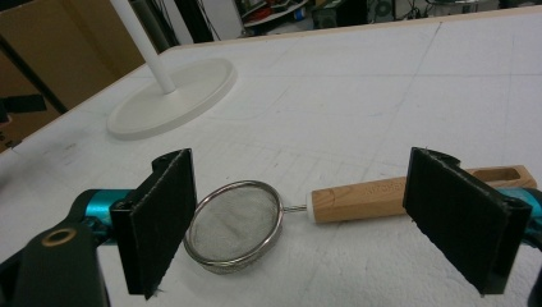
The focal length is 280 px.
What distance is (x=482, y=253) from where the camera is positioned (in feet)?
0.21

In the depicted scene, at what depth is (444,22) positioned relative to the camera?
1.100 feet

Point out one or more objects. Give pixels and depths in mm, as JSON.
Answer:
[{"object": "strainer", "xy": [235, 225], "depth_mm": 198}]

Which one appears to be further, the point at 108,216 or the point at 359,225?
the point at 359,225

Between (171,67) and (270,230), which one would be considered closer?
(270,230)

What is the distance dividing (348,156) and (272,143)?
7.3 cm

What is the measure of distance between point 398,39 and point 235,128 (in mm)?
230

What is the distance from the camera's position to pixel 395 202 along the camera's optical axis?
0.15 m

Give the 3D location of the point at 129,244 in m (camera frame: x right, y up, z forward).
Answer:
(-0.033, -0.021, 0.064)

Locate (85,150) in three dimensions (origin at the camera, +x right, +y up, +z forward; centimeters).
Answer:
(-26.0, 0.4, 38.7)

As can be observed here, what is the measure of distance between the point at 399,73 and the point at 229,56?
12.39 inches

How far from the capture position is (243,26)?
2.68 m

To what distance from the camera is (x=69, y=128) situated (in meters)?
0.48

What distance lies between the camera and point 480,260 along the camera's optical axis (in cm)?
6.6

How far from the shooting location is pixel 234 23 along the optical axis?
8.409ft

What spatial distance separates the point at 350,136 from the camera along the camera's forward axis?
0.23m

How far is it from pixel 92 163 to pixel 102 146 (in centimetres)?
3.6
